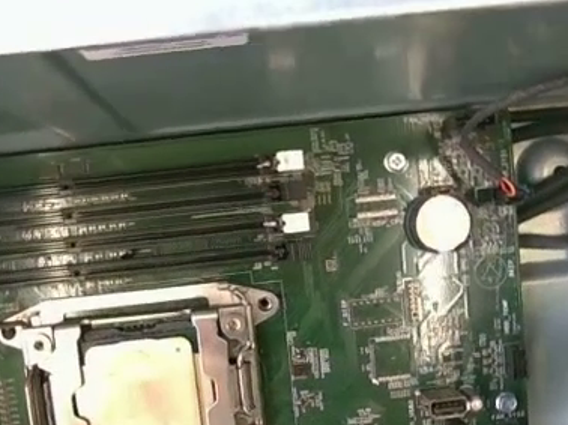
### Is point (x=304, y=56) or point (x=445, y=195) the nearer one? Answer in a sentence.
The closer one is point (x=304, y=56).

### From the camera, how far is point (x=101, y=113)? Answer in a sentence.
Its depth is about 16.2 centimetres.

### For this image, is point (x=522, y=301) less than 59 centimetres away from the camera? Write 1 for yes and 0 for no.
1

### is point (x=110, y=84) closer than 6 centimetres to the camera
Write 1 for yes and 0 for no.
0

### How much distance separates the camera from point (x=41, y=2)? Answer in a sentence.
Its depth is about 6.5 centimetres.

